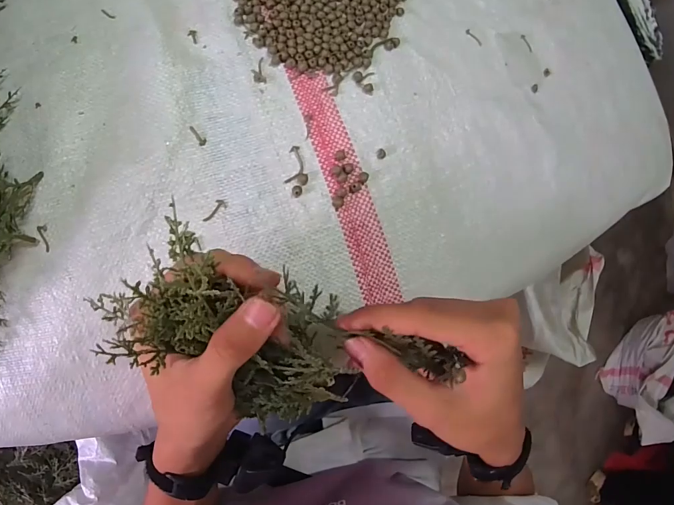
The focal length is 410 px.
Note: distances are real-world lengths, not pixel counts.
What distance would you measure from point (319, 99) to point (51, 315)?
250 mm

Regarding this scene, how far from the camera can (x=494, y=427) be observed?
0.22 metres

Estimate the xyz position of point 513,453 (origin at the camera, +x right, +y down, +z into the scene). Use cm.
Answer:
(13.3, 14.4, 24.7)

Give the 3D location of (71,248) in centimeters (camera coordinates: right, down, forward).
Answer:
(-17.8, 0.2, 23.6)

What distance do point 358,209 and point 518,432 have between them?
0.20 metres

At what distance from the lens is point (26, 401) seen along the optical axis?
227 millimetres

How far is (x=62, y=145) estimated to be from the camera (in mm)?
232

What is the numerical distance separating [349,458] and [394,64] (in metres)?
0.36

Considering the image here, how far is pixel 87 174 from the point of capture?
0.24 m

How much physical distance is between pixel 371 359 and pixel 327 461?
220mm

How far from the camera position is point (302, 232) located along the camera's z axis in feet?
0.92

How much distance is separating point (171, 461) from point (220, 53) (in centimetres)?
28.6

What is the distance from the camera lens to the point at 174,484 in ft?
0.78

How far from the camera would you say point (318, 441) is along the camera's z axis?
38.5cm

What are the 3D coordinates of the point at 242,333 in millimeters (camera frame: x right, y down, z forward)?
(-40, 36, 175)

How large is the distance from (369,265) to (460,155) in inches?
4.57

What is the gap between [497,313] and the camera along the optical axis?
0.21m

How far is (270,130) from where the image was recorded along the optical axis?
27.6 cm
